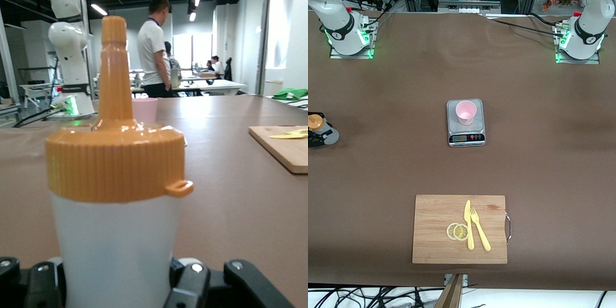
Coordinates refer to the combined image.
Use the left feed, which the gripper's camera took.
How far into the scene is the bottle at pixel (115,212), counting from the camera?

7.6 cm

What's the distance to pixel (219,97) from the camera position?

170.7 cm

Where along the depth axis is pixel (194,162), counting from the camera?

53.2 cm

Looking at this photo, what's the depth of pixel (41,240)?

29.3 cm

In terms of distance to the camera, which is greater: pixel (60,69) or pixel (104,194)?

pixel (60,69)

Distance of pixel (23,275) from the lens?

10.5 cm

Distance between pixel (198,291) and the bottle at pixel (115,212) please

5.1 cm

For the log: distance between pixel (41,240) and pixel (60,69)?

98.5 cm

